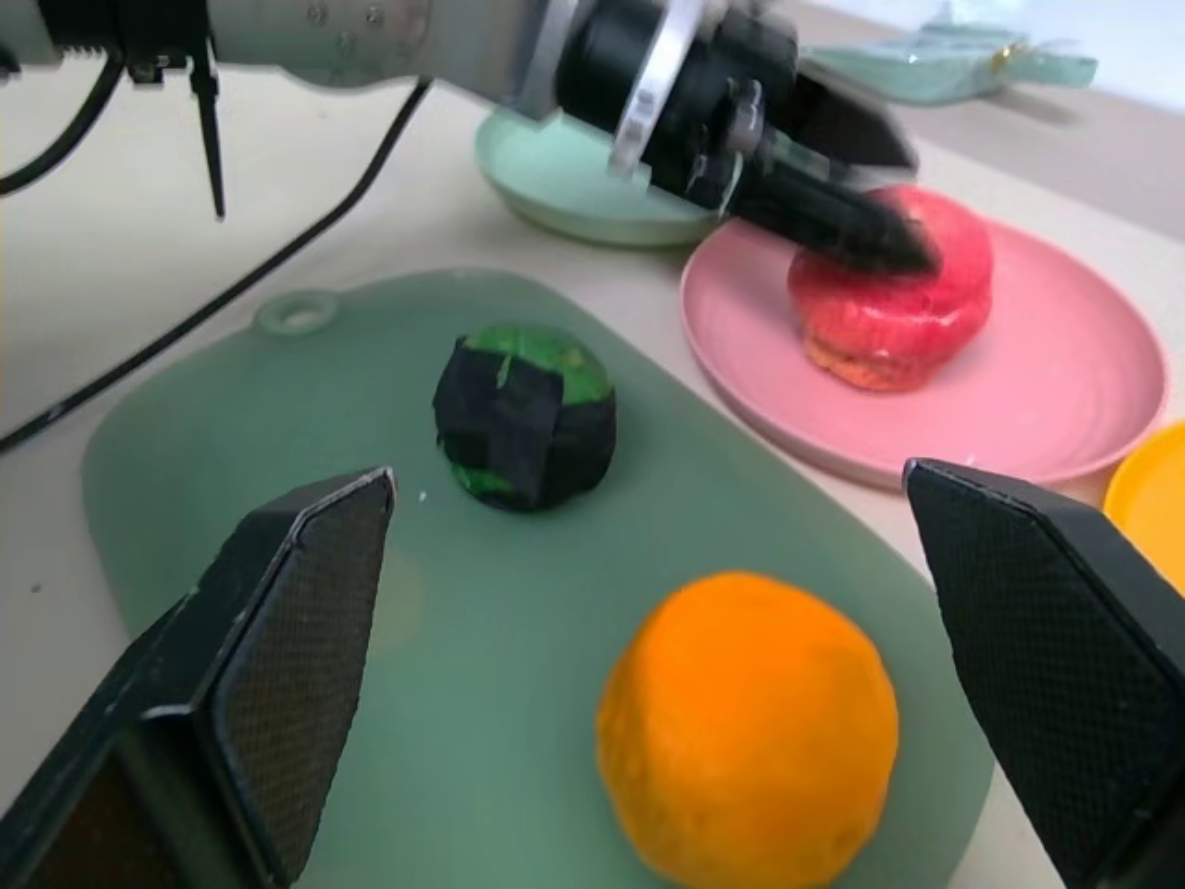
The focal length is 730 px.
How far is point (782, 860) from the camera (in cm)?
13.7
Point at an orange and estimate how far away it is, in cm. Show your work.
Location: (747, 721)
Endpoints: (598, 730), (897, 730)
Apparent size = 897 - 598 = 299 px
Actual size ≈ 6.4 cm
Depth = focal length · actual size / apparent size = 730 · 6.4 / 299 = 15.6 cm
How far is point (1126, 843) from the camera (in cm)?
6.1
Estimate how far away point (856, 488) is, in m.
0.264
